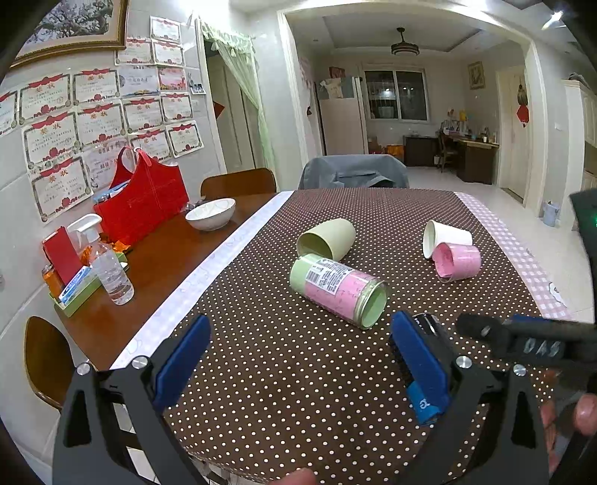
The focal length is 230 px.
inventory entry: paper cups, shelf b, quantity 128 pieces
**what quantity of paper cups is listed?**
128 pieces

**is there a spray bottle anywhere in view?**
yes, there's a clear spray bottle with a white top on the left side of the table.

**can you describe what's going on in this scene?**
a hand-held gripper is reaching over a dining table covered with a brown polka dot cloth, where a few cups and a pink and green canister are lying on their sides. a red bag, a bowl and a spray bottle sit on the left, below a wall covered with certificates. through an archway behind the table there's another room with a fridge, a window and a desk.

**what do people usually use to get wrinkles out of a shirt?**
an iron

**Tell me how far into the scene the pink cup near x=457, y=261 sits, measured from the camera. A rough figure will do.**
around 297 millimetres

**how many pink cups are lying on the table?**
there is one pink cup.

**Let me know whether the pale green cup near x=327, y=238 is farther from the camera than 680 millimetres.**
no

